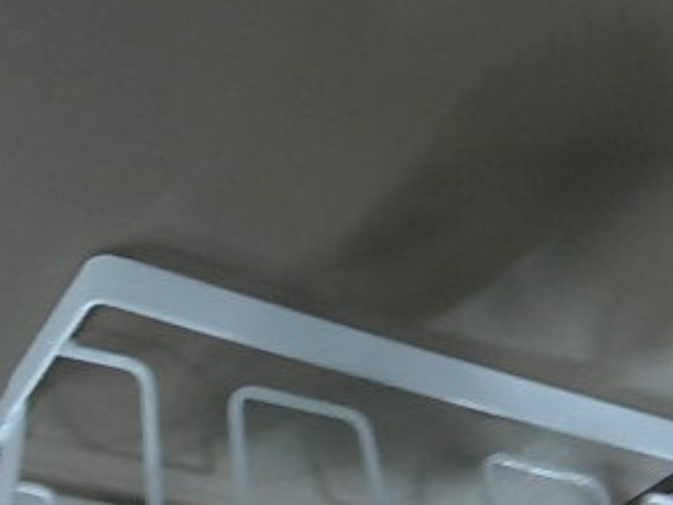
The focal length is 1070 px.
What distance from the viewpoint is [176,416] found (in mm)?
317

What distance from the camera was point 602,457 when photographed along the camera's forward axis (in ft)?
1.147

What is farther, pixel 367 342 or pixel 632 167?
pixel 367 342

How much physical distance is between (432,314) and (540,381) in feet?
0.160

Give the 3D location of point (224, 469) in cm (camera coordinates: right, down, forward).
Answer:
(-3.6, 7.1, 34.5)

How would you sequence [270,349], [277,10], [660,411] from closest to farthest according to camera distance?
[277,10] < [270,349] < [660,411]

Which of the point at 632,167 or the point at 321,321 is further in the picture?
the point at 321,321

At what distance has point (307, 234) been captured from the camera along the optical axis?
0.844 feet

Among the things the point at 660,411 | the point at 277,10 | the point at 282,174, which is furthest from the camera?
the point at 660,411

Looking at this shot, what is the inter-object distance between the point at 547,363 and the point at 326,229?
0.088 metres

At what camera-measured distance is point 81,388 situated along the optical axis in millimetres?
304

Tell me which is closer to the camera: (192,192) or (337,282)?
(192,192)

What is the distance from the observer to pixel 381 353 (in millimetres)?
286

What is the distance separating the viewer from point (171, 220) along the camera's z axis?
0.251 metres

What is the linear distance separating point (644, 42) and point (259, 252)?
99 mm

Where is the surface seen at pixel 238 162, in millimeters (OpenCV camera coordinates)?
(-22, -20, 238)

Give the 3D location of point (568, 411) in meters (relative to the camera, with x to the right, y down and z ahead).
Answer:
(0.067, 0.046, 0.311)

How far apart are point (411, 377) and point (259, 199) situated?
2.81 inches

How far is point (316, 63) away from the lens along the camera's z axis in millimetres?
218

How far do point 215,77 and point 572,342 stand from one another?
5.30 inches

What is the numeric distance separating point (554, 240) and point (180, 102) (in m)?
0.099

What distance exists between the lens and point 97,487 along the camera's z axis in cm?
35.1

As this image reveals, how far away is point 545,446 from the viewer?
343 millimetres
